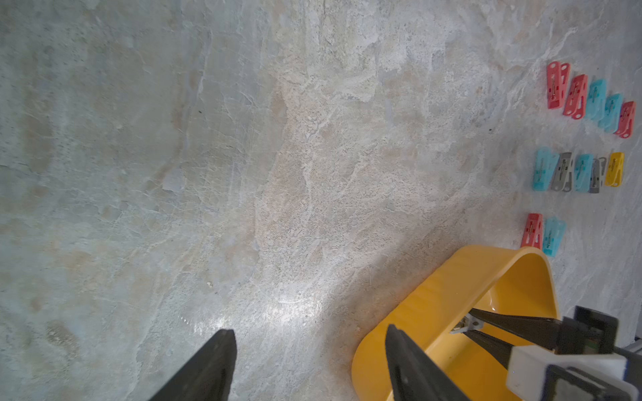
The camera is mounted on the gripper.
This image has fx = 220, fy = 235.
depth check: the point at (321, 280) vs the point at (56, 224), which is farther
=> The point at (321, 280).
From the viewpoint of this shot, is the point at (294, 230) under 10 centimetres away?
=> No.
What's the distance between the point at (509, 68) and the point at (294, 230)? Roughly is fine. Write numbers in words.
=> Thirty-three centimetres.
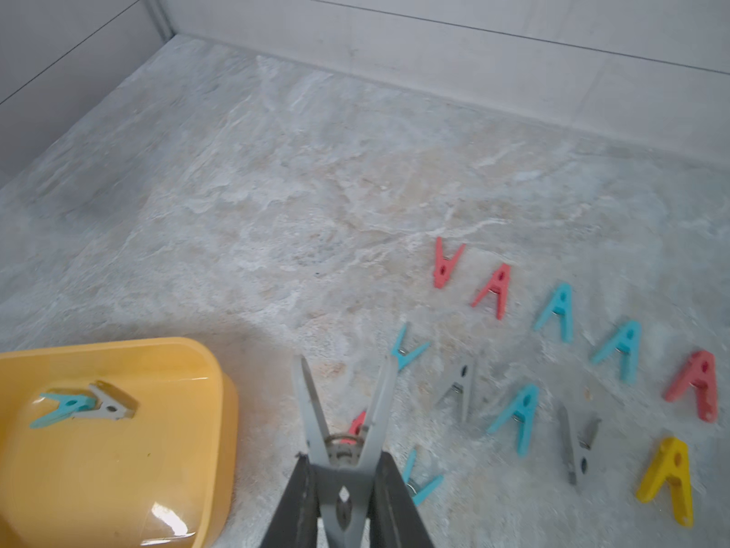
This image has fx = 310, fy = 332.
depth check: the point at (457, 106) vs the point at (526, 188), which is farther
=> The point at (457, 106).
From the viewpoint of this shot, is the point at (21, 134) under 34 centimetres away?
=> No.
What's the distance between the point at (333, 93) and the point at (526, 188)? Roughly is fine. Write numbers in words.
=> Thirty-one centimetres.
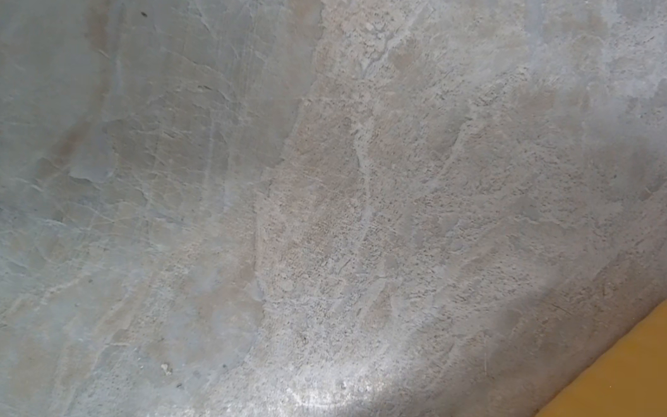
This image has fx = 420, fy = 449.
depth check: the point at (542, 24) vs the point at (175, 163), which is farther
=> The point at (542, 24).
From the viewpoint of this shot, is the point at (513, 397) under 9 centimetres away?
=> No.
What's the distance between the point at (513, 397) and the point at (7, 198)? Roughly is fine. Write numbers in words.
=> Twenty-four centimetres.
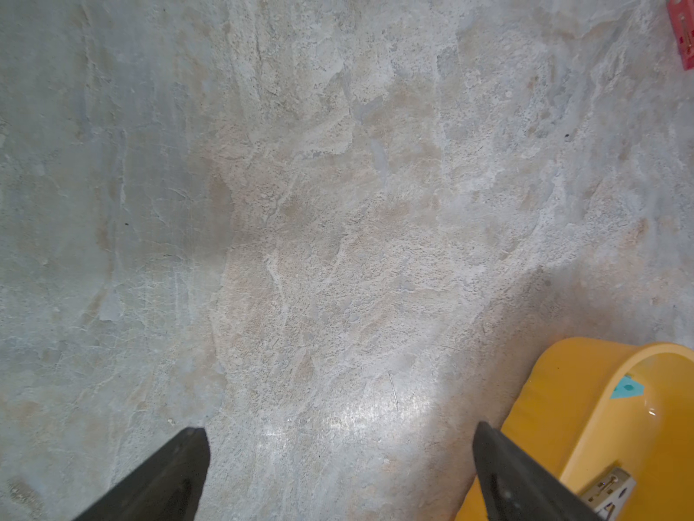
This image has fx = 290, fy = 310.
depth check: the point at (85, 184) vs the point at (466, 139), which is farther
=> The point at (466, 139).
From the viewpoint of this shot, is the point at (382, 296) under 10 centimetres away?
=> No.
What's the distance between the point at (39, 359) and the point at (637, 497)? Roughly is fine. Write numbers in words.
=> Forty-six centimetres.
